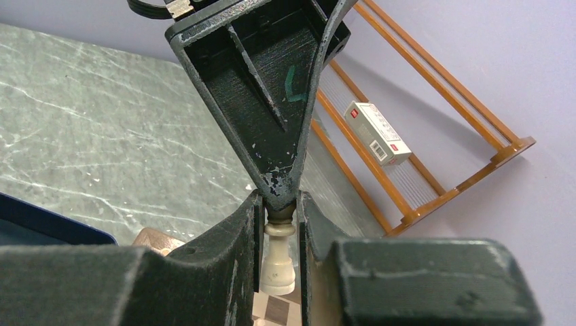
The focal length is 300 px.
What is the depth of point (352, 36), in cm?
65.4
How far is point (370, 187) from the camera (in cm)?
64.1
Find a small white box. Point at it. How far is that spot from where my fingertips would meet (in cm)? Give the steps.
Where the fingertips would meet: at (281, 198), depth ≈ 14.9 cm
Small white box: at (380, 139), depth ≈ 45.8 cm
Ahead = object depth - fingertip depth = 45.8 - 14.9 = 30.9 cm
Right of the fingertips ≈ 14.2 cm
Down from the fingertips ≈ -5.3 cm
Straight-line distance = sqrt(ahead^2 + right^2 + down^2) = sqrt(30.9^2 + 14.2^2 + (-5.3)^2) = 34.4 cm
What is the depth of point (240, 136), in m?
0.131
